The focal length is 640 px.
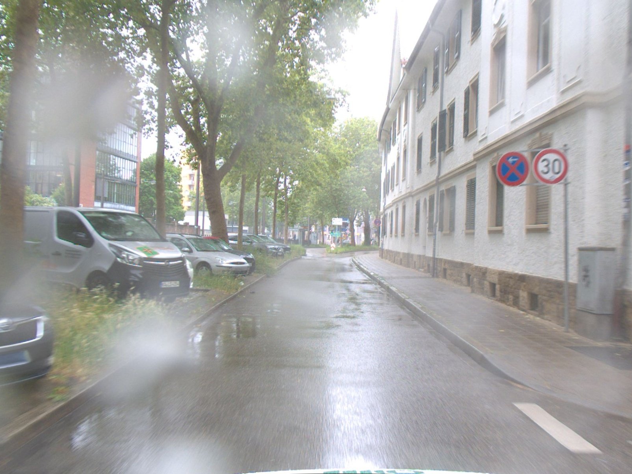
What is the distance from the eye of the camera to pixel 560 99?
11919 mm

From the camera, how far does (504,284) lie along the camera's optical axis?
14878 millimetres

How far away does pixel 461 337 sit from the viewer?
9.56m

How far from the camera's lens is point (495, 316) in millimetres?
11399

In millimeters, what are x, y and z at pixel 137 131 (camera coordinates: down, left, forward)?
(-4358, 7741, 27983)

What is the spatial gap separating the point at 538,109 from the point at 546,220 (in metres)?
2.24

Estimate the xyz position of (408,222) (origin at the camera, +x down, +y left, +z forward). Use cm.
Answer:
(-75, -494, 3404)

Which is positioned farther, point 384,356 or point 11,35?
point 11,35

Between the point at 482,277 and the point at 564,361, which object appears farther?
the point at 482,277

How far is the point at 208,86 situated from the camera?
81.6ft

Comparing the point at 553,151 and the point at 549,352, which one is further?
the point at 553,151

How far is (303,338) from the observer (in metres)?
9.30

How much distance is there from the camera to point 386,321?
1148 cm

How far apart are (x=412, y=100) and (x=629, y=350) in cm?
2692

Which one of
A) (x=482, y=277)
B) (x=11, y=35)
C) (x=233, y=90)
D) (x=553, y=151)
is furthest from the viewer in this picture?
(x=233, y=90)

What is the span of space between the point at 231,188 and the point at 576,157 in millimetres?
34007

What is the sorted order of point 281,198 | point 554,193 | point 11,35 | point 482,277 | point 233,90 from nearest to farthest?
point 11,35 → point 554,193 → point 482,277 → point 233,90 → point 281,198

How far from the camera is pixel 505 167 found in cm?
1091

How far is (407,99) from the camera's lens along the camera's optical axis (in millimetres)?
36235

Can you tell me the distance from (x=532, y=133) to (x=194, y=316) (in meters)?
7.83

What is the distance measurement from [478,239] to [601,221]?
7.32 m

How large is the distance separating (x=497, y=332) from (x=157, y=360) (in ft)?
15.9

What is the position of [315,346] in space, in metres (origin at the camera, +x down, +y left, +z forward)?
(1.42, 0.00, 8.71)
